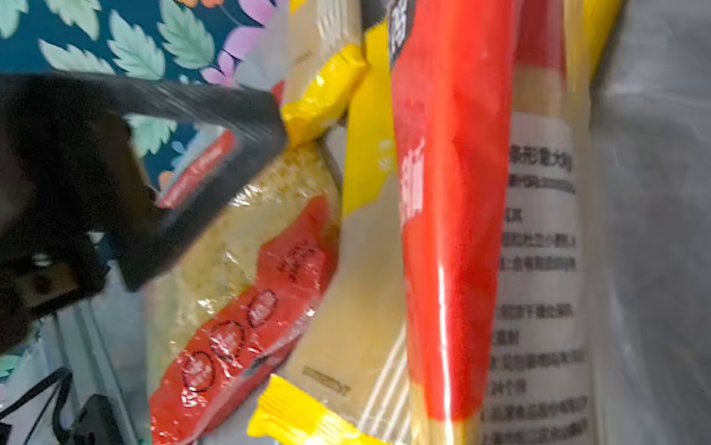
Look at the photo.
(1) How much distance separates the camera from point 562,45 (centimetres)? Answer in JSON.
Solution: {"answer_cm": 10}
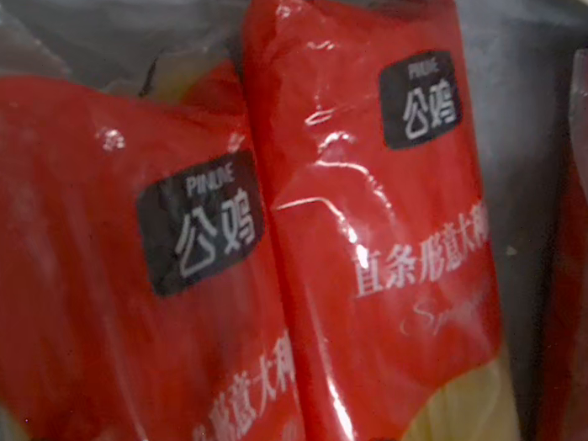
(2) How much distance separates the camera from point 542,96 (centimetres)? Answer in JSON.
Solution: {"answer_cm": 24}
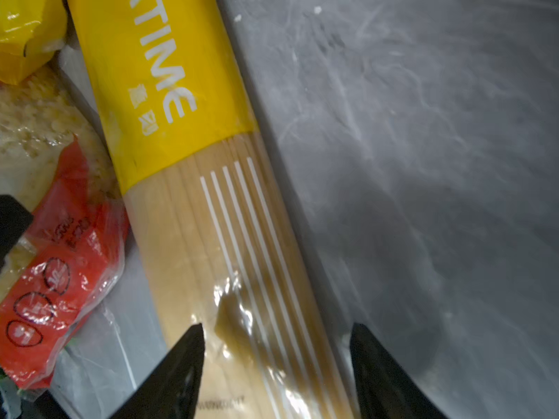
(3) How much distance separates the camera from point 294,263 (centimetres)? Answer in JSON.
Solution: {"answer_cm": 11}
